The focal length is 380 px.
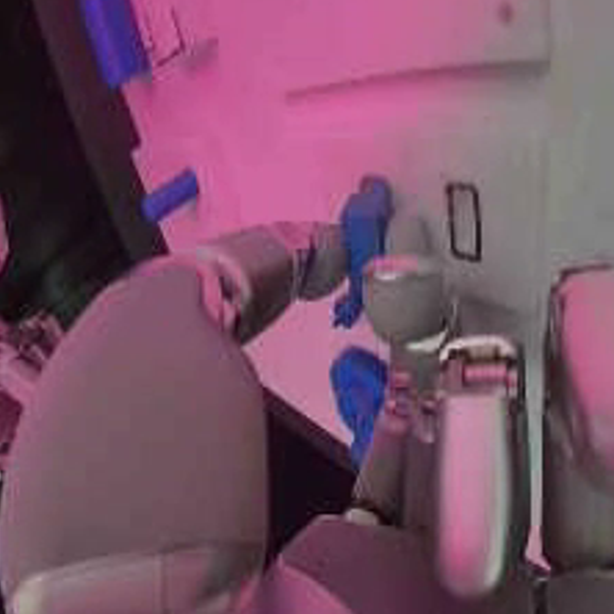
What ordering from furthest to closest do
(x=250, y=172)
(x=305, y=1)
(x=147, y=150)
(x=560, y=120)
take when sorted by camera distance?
(x=147, y=150)
(x=250, y=172)
(x=305, y=1)
(x=560, y=120)

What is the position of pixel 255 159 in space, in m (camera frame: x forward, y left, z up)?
(0.192, 0.028, 0.063)

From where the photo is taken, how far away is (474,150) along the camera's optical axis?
0.352 ft

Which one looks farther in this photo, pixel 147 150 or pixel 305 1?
pixel 147 150

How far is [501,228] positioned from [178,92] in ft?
0.684

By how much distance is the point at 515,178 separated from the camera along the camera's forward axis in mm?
102

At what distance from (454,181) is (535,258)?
34 mm

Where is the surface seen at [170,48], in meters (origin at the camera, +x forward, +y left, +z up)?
(0.175, 0.075, 0.109)

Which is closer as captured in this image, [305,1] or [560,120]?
[560,120]

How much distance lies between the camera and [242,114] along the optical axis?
0.606 ft

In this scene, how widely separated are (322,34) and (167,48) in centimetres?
10.3

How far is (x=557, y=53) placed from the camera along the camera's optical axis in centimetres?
7.9

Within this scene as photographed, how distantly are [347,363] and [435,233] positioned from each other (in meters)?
0.103

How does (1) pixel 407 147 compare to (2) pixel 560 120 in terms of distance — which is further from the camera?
(1) pixel 407 147

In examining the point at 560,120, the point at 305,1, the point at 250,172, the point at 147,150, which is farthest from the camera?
the point at 147,150

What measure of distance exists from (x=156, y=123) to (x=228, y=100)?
11.0 cm

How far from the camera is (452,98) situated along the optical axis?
106 mm

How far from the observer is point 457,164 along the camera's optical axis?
0.114m

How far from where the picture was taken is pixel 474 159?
0.357 ft

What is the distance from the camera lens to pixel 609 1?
0.063m

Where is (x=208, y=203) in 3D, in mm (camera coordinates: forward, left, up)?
(250, 68, 57)

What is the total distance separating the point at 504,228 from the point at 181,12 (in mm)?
170

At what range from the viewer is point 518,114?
9.3 centimetres
